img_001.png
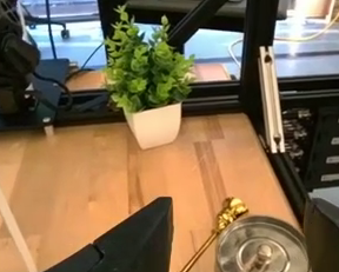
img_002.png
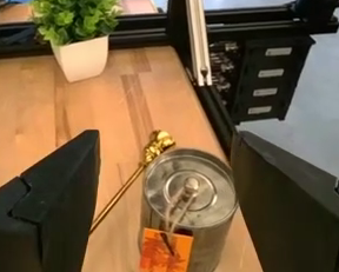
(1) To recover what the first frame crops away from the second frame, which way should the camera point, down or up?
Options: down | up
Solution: down
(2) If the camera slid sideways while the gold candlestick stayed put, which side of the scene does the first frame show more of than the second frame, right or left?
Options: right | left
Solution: left
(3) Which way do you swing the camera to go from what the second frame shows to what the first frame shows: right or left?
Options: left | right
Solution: left
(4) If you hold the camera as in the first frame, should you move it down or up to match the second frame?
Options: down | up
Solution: down
